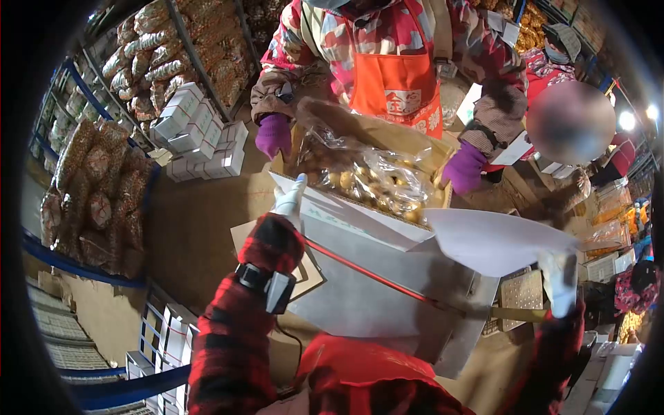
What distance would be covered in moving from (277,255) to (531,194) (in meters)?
2.874

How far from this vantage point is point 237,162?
1.582 meters

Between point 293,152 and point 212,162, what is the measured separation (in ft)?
4.557

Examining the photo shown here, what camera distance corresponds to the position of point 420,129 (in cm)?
55.5

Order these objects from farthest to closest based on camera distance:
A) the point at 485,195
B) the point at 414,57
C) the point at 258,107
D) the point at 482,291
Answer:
the point at 485,195, the point at 482,291, the point at 258,107, the point at 414,57

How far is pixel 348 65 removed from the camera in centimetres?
38.7

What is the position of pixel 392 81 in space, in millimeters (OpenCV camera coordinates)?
(106, -305, 387)

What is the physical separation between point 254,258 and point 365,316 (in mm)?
447

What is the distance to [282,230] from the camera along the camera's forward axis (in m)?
0.332

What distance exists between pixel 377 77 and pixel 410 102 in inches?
4.03

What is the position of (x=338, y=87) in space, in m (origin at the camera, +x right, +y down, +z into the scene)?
(-0.016, -0.381, 0.528)

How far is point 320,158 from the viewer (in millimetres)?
578

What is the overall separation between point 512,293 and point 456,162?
3.627 ft

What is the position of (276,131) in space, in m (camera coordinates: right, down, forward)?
(-0.158, -0.206, 0.450)

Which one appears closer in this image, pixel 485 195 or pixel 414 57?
pixel 414 57

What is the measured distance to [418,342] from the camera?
1.905ft

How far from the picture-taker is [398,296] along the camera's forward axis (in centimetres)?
64.2

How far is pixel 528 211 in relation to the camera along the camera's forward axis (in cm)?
173.8

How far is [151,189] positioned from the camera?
5.079 ft

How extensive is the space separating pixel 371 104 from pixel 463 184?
0.300 meters

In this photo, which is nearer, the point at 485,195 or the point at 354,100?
the point at 354,100

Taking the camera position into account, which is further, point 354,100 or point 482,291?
point 482,291

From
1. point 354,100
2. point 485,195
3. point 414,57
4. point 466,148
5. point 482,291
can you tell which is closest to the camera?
point 414,57
